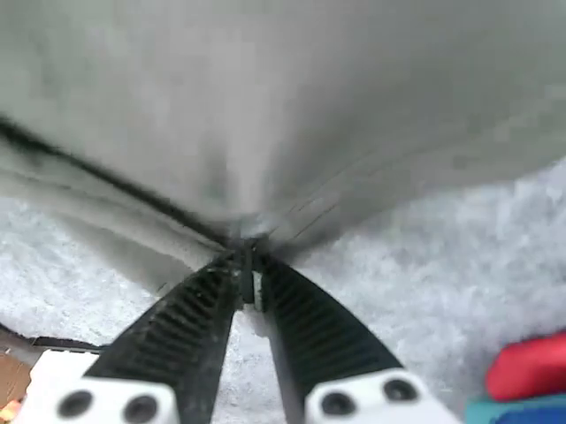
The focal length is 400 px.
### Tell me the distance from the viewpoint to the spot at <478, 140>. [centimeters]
Approximately 10.9 centimeters

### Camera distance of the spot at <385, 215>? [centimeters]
Approximately 13.2 centimeters

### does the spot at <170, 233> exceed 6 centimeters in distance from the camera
Yes

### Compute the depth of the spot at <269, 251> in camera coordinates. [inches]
Approximately 5.8 inches

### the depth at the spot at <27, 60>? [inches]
Approximately 4.7 inches

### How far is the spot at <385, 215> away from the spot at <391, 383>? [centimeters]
Approximately 6.4 centimeters

